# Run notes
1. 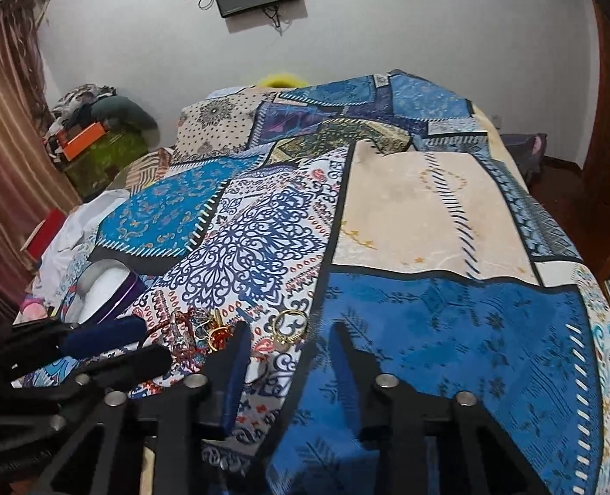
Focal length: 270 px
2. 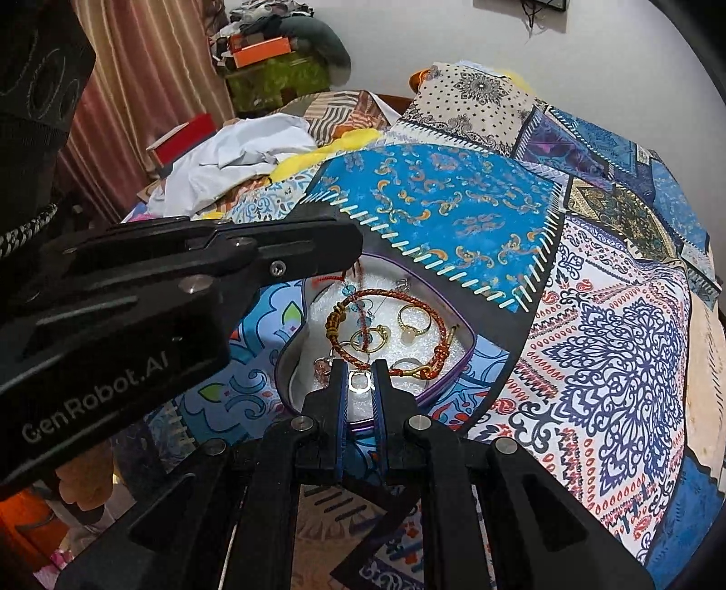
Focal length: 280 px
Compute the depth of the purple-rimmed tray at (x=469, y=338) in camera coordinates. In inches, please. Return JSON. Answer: {"answer_in": 5.1}
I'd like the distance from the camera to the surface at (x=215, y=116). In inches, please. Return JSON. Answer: {"answer_in": 49.4}
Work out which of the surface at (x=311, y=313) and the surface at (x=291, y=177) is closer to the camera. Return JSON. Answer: {"answer": "surface at (x=311, y=313)"}
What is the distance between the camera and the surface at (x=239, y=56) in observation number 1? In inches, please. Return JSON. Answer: {"answer_in": 45.5}
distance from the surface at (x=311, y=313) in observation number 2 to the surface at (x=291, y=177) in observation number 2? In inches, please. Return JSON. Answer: {"answer_in": 6.8}
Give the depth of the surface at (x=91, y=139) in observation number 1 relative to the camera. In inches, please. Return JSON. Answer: {"answer_in": 42.9}
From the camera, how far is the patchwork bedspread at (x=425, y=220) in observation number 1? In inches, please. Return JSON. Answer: {"answer_in": 8.1}
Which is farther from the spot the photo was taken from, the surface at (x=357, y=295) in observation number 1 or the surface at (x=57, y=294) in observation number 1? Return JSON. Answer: {"answer": "surface at (x=57, y=294) in observation number 1"}
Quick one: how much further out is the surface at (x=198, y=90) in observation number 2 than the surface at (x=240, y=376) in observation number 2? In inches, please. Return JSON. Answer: {"answer_in": 36.1}
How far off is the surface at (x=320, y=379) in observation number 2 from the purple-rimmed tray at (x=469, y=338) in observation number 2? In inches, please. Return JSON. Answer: {"answer_in": 3.0}
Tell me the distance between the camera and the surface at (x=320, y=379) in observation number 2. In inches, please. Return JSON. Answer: {"answer_in": 5.2}
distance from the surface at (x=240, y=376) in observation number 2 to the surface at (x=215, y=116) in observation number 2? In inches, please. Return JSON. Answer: {"answer_in": 68.8}
